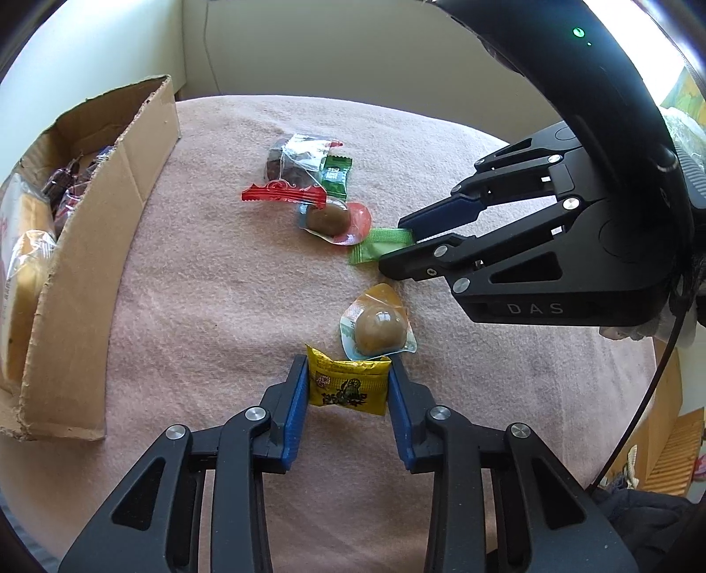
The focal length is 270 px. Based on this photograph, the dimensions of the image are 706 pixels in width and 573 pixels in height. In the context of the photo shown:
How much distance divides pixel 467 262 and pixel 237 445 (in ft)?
0.33

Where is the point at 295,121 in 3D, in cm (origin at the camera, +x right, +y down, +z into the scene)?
(-4.8, -15.5, 20.8)

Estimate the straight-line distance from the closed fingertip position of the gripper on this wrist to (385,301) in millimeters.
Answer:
37

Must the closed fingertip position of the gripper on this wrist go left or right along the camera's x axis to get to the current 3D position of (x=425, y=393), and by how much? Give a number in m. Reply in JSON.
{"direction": "right", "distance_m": 0.027}

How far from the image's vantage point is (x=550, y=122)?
574mm

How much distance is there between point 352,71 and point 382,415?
27.51 inches

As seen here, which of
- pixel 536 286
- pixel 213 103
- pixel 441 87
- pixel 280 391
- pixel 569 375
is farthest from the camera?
pixel 441 87

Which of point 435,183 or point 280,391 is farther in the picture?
point 435,183

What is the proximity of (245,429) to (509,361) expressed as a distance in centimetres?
15.3

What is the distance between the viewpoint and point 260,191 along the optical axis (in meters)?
0.15

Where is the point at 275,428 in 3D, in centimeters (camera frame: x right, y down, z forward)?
(-2.1, 4.0, 7.1)

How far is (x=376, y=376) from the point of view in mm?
104

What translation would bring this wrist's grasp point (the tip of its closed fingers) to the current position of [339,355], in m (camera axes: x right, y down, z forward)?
(-0.004, -0.004, -0.004)

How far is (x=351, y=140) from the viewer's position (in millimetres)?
207

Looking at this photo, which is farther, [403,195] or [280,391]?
[403,195]

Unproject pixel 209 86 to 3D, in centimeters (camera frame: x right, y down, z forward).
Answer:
(-34.9, -51.8, 46.7)

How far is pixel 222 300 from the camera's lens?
129 mm

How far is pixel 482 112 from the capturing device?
590 mm

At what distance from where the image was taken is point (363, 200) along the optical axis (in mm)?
178

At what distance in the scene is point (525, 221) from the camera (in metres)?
0.08

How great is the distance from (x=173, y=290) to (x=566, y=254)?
17.2cm

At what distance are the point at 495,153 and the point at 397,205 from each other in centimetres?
7.9

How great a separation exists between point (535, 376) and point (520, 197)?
0.12m

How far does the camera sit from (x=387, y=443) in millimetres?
113

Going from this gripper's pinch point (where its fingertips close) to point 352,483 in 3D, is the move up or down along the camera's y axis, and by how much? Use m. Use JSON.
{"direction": "down", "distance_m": 0.053}

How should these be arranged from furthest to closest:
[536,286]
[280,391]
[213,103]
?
[213,103]
[280,391]
[536,286]
